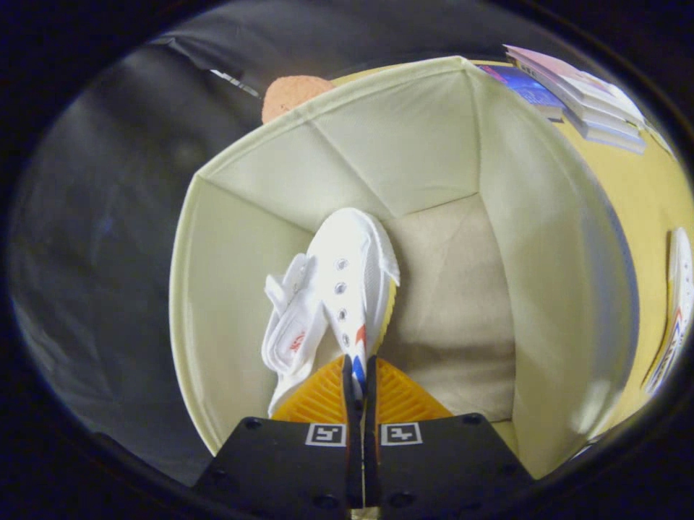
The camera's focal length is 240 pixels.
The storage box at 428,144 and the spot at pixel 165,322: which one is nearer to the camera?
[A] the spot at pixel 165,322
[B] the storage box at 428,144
[B] the storage box at 428,144

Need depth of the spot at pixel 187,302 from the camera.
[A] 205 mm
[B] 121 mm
[B] 121 mm

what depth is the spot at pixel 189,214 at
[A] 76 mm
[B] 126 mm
[B] 126 mm

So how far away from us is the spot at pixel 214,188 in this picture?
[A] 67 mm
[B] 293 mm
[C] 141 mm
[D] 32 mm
[C] 141 mm

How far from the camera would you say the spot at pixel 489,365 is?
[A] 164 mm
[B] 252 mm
[A] 164 mm

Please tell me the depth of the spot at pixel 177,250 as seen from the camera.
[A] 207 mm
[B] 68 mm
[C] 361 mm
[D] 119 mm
[D] 119 mm

